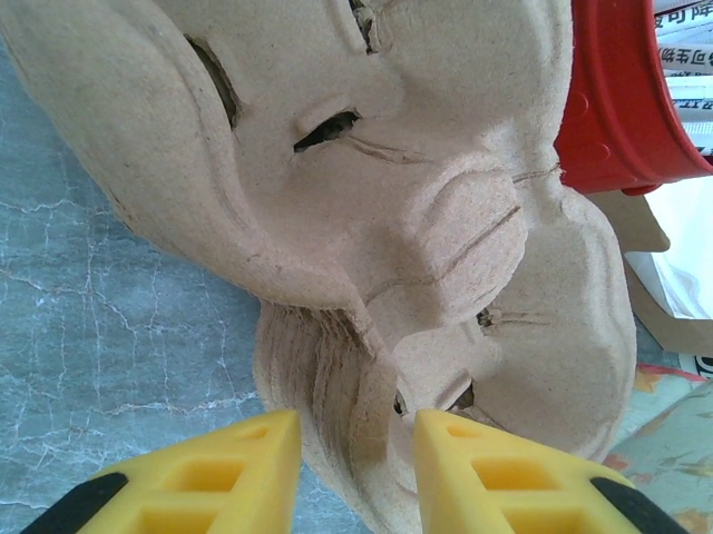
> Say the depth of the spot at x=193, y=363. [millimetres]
About 170 millimetres.
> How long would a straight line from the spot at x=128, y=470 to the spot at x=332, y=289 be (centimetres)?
About 4 centimetres apart.
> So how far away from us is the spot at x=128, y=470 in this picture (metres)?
Close to 0.07 metres.
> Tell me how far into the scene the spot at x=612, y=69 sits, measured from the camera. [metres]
It's about 0.14 metres away.
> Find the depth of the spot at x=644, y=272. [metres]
It's 0.28 metres away.
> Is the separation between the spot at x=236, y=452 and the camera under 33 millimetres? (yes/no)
No.
